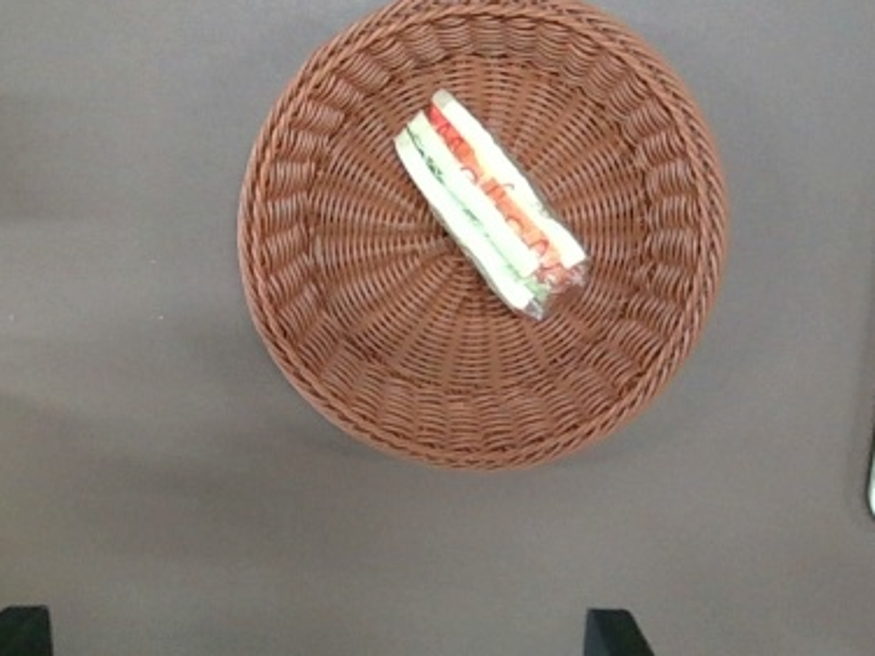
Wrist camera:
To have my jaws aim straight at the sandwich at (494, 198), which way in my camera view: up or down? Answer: up
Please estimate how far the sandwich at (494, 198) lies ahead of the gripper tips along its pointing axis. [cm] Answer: 35
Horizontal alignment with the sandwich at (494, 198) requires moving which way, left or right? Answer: right
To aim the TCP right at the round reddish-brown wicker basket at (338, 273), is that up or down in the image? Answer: up
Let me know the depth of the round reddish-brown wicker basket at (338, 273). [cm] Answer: 59
